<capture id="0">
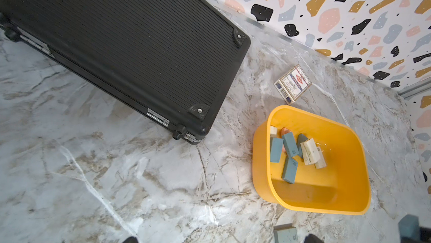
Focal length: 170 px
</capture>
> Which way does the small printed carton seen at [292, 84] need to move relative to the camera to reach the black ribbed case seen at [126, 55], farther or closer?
closer
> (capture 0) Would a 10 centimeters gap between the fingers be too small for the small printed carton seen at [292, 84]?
nope
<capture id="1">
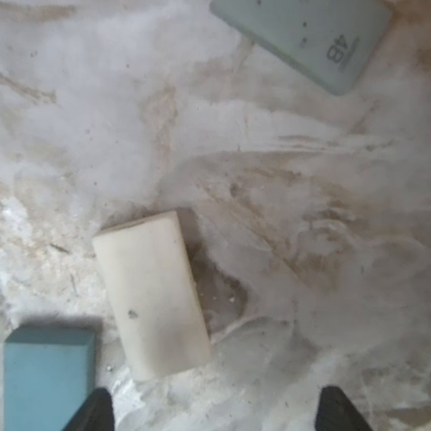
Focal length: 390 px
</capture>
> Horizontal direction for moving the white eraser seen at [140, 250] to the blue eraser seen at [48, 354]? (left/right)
left
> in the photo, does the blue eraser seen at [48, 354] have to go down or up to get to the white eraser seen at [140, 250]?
up
